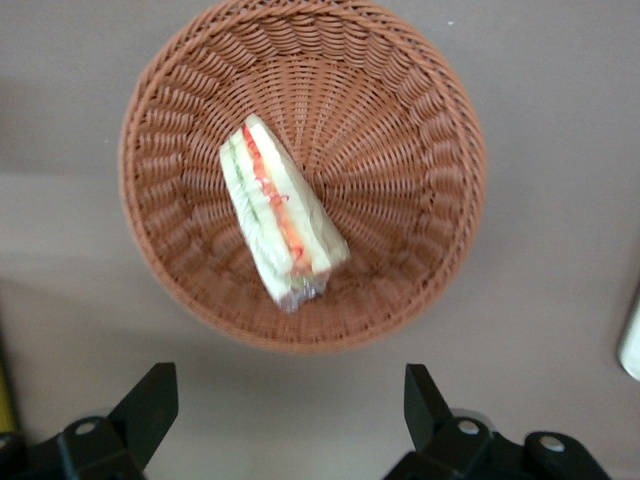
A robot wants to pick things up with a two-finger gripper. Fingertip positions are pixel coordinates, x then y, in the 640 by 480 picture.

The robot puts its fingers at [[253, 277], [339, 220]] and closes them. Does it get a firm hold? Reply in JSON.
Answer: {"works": true}

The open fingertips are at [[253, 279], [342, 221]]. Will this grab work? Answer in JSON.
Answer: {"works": true}

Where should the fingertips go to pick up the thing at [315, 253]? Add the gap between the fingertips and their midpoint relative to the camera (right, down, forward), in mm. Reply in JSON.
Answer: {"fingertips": [[232, 259], [333, 200]], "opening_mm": 87, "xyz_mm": [-30, -10, 280]}

